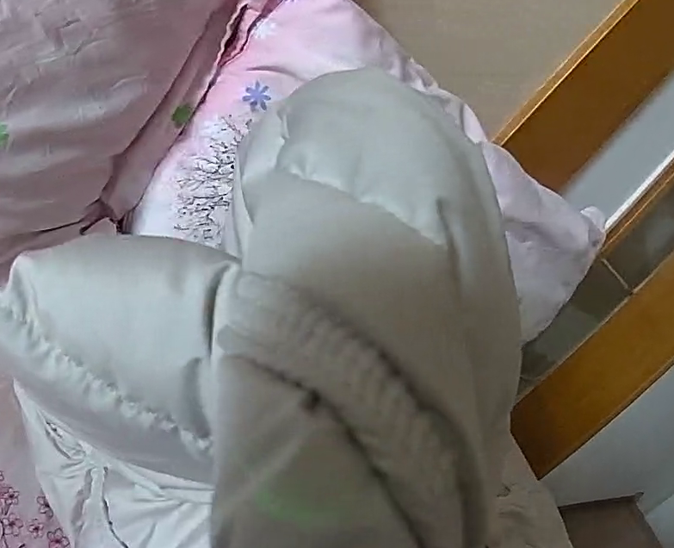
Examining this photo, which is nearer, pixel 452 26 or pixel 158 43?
pixel 158 43

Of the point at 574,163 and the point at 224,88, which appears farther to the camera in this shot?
the point at 574,163

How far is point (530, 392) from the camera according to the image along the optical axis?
1.723 meters

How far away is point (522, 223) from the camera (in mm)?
518

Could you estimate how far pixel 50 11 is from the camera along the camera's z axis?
0.954ft

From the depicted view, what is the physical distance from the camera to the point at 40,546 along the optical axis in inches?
9.95

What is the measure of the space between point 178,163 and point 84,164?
0.266ft

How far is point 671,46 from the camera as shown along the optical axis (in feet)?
2.022

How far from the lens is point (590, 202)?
30.84 inches

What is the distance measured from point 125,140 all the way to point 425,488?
38.8cm

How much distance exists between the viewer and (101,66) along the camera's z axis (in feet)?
1.108

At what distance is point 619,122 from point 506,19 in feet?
0.928

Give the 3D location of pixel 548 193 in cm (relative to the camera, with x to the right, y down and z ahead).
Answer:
(23.5, -9.7, 55.7)

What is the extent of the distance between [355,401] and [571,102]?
67.4cm

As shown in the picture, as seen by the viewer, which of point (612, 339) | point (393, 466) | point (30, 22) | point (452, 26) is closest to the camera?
point (393, 466)

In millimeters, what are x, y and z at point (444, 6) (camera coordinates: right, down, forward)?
(109, -285, 497)

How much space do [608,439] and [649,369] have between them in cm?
30.5

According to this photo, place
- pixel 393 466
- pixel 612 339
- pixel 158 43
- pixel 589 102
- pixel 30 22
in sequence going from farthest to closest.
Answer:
pixel 612 339 > pixel 589 102 > pixel 158 43 > pixel 30 22 > pixel 393 466

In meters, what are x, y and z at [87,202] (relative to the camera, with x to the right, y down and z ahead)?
(-0.199, -0.064, 0.390)

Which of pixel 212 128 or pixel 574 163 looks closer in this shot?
pixel 212 128

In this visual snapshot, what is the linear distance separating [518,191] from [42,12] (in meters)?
0.440

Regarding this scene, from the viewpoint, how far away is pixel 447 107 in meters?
0.442

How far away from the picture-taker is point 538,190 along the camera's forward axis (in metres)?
0.536
